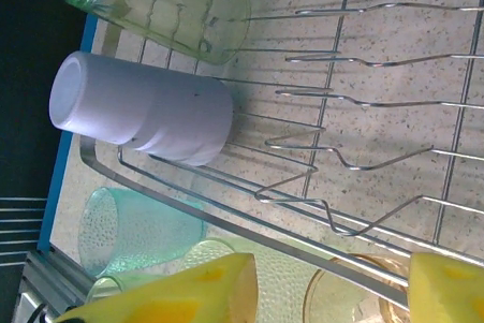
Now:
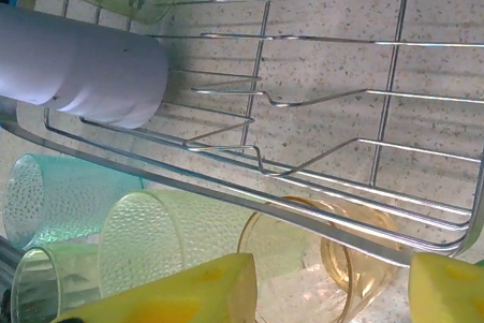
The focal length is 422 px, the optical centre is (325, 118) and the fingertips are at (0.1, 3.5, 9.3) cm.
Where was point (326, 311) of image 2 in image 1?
out of view
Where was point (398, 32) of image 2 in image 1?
[464, 95]
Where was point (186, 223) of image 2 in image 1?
[259, 275]
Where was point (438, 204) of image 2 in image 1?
out of view
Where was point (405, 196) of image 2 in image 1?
[465, 256]
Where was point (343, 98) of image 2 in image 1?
[406, 154]
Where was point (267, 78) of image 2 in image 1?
[328, 126]
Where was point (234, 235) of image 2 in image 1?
[301, 286]
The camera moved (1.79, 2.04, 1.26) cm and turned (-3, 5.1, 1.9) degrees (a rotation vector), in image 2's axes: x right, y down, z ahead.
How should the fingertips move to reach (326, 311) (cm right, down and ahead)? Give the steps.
Match in image 1: out of view, so can't triangulate
Estimated depth ≈ 25.7 cm
Right of the camera ≈ 0.1 cm
Down from the camera ≈ 11.9 cm
Offset = (right, down, depth) - fingertips = (0.1, 11.9, 25.7) - (0.1, 3.5, 9.3) = (0.0, 8.4, 16.4) cm
Between the fingers? no
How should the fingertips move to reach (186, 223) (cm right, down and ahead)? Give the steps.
Match in image 1: (259, 275)
Lens distortion: small
Without the rotation = (259, 275) rotated by (3, -5.1, -1.9) degrees = (226, 255)
Disparity in x = 226 - 186 = 40 px
Pixels from centre = 226 - 325 = -99 px
Depth = (focal length * move right - pixels from centre * move ahead) / disparity = (422 * 1.79 - (-99) * 1.26) / 40 = (755.38 - (-124.74)) / 40 = 880.12 / 40 = 22.0 cm
Right of the camera = (x - centre x) * depth / focal length = (186 - 325) * 22.0 / 422 = -7.2 cm
Down from the camera = (y - centre y) * depth / focal length = (223 - 118) * 22.0 / 422 = 5.5 cm
Offset = (right, down, depth) - fingertips = (-7.2, 5.5, 22.0) - (0.1, 3.5, 9.3) = (-7.3, 2.0, 12.7) cm
Between the fingers? no
